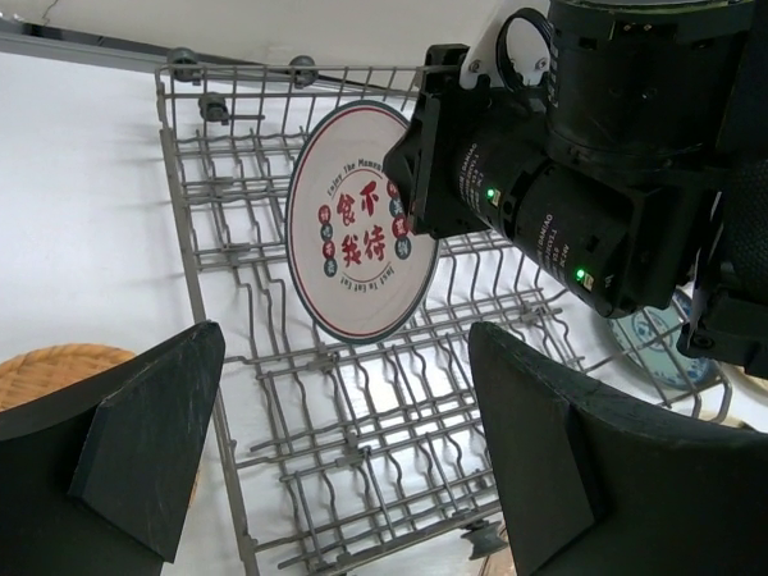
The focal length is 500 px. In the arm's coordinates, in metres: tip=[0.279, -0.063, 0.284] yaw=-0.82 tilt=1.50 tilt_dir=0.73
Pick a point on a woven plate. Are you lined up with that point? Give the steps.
Woven plate: at (33, 374)
Going straight down, the gripper lands at: (258, 505)
Error right in the picture ≈ -0.172 m
Error up in the picture ≈ 0.075 m
Picture right, in the arm's axes = (cos(yaw), sin(yaw)) = (cos(-0.82), sin(-0.82)) = (0.682, -0.731)
Picture up, in the arm's axes = (-sin(yaw), cos(yaw)) = (0.731, 0.682)
Move = error right * picture right + error up * picture up = -0.172 * (0.682, -0.731) + 0.075 * (0.731, 0.682) = (-0.062, 0.177) m
Target = tip + move = (0.279, -0.063) + (-0.062, 0.177) = (0.217, 0.114) m
Length of the move = sqrt((-0.062)^2 + 0.177^2) = 0.188 m
Lined up (within 0.02 m)? 0.188 >= 0.02, so no
